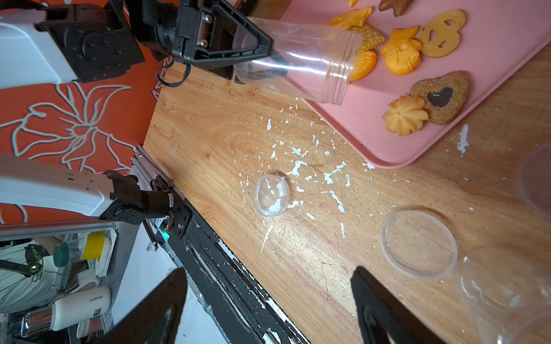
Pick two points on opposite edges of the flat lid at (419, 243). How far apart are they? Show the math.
Physical size ≈ 6.6 cm
Edge pixels: (404, 274), (433, 216)
Size in pixels = sqrt((433 - 404)^2 + (274 - 216)^2) = 65 px
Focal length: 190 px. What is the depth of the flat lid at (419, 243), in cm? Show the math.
Depth = focal length * physical size / size in pixels = 190 * 6.6 / 65 = 19.3 cm
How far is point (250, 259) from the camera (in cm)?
33.7
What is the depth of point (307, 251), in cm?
28.0
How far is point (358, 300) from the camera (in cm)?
9.1
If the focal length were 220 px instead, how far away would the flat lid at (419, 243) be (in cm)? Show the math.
Depth = focal length * physical size / size in pixels = 220 * 6.6 / 65 = 22.3 cm
